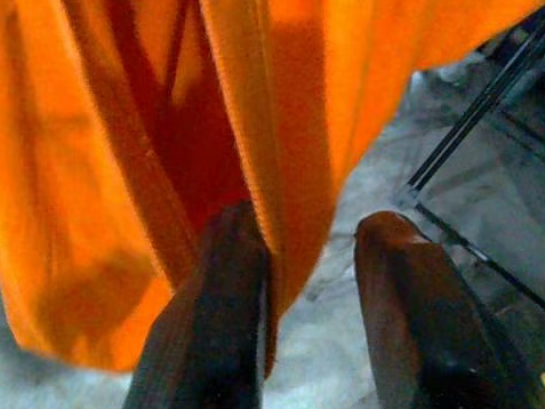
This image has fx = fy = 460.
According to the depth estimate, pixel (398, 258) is 73 mm from the camera.
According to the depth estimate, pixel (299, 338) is 895 mm from the camera.
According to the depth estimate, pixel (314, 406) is 826 mm from the camera.
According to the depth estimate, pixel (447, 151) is 1096 mm from the camera.
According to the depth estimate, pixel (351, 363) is 893 mm from the camera.
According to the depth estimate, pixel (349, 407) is 841 mm from the camera.
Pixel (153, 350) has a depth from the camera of 62 mm.
